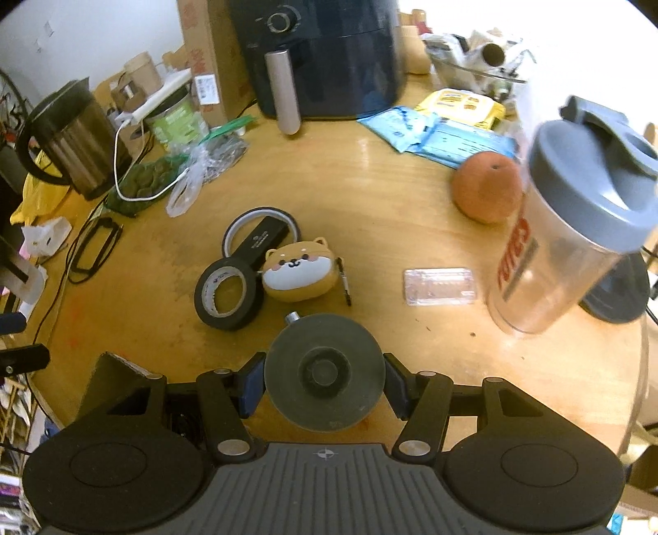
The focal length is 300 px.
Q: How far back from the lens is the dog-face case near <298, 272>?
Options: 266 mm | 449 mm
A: 266 mm
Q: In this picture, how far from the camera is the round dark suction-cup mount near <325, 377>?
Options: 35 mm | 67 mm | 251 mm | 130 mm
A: 130 mm
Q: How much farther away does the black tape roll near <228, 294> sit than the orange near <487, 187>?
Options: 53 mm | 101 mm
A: 53 mm
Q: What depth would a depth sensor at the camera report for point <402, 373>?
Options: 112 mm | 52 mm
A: 112 mm
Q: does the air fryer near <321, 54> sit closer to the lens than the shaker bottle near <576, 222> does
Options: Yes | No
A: No
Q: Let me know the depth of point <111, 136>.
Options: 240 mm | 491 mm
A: 491 mm
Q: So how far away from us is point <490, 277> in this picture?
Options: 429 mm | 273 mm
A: 273 mm
